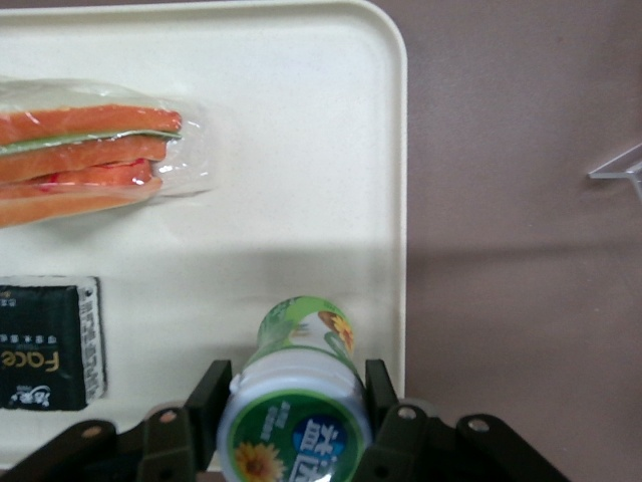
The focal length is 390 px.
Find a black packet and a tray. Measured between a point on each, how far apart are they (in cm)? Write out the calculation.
Black packet: pixel (45, 343), depth ≈ 21.0 cm
Tray: pixel (301, 201), depth ≈ 22.2 cm
Gap in the image plane ≈ 16.0 cm
Depth gap = 22.2 - 21.0 = 1.2 cm
Total distance = √(gap in the image plane² + depth gap²) = √(16.0² + 1.2²) = 16.0 cm
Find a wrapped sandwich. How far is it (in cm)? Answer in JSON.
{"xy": [90, 161], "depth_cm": 17.6}
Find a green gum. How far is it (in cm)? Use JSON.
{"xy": [298, 387], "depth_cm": 12.7}
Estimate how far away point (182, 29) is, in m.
0.213
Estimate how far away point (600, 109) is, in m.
0.211
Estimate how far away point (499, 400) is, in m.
0.234
